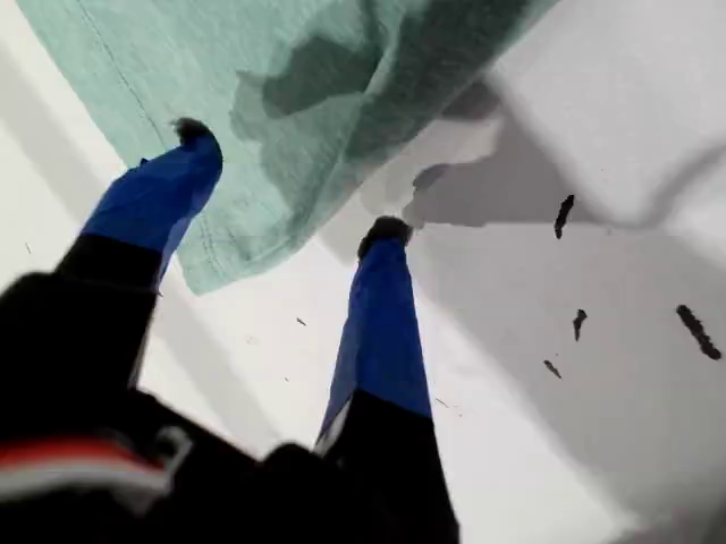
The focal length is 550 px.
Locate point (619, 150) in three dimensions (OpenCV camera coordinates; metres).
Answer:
(0.058, -0.027, 0.124)

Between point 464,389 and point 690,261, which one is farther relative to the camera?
point 464,389

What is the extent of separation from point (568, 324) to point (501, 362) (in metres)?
0.026

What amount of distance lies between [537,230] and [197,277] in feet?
0.443

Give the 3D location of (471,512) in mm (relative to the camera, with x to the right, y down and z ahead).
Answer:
(43, 92, 215)

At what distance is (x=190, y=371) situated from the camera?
0.263 meters

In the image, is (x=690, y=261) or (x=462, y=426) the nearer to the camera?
(x=690, y=261)

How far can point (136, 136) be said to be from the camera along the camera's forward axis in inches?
7.87

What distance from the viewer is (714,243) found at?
0.405ft

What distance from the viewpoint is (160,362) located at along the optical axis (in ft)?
0.887

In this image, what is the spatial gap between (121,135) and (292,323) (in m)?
0.092

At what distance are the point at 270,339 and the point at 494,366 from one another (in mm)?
92

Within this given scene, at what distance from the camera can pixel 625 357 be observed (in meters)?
0.148

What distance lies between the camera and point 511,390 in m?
0.174

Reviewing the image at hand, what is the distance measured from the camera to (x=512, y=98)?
0.130 metres

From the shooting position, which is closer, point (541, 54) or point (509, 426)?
point (541, 54)

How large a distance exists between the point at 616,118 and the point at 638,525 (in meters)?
0.129

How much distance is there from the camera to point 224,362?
246 millimetres

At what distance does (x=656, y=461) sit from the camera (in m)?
0.160

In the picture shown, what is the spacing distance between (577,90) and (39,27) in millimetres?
181

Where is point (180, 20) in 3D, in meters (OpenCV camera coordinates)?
(-0.051, -0.073, 0.162)
